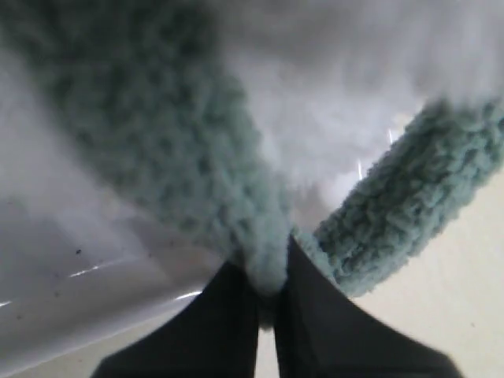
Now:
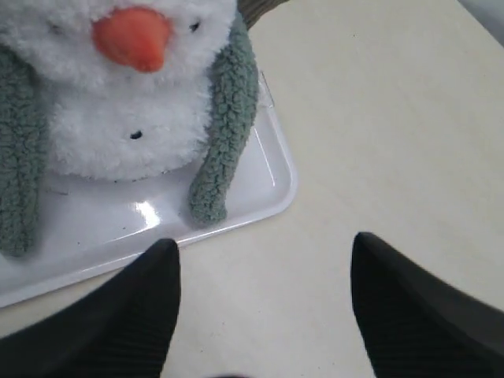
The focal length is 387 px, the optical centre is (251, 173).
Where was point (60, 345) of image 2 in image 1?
on the gripper
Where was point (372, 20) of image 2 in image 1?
out of view
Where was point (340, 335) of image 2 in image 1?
out of view
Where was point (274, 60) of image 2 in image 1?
out of view
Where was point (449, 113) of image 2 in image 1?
out of view
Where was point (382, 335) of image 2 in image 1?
on the gripper
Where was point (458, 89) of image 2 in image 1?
out of view
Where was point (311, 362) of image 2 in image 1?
out of view
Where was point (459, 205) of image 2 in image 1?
out of view
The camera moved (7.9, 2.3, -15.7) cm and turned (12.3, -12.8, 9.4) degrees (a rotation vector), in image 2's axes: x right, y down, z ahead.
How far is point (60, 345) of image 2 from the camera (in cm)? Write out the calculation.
In image 1: it moves with the camera, so can't triangulate
Depth by eye ≈ 6.2 cm
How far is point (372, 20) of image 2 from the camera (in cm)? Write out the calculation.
In image 1: out of view, so can't triangulate
Depth by eye ≈ 42.1 cm
